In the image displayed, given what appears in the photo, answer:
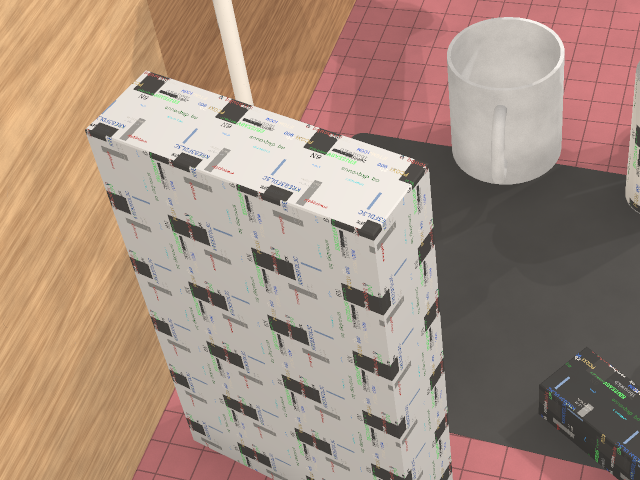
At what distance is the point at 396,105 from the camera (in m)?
1.077

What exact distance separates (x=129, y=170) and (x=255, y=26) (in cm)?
176.9

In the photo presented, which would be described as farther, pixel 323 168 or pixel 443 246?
pixel 443 246

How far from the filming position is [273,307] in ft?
2.177

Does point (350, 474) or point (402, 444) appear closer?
point (402, 444)

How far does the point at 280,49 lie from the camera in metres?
2.314

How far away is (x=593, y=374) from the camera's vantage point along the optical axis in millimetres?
812

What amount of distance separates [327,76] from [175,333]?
0.430 m

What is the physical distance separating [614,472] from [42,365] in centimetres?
66.7

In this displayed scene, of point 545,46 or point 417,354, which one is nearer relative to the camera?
point 417,354

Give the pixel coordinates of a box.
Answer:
(282, 283)

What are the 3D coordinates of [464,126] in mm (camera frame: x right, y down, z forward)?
(116, -91, 970)

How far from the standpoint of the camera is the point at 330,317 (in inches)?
25.10

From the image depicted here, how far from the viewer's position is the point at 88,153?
128.6 cm

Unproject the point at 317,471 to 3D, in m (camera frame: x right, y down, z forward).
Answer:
(-0.002, 0.149, 0.780)

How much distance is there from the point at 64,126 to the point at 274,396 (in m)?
0.582

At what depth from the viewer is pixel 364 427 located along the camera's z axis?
0.702m

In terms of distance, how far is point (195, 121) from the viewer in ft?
2.086
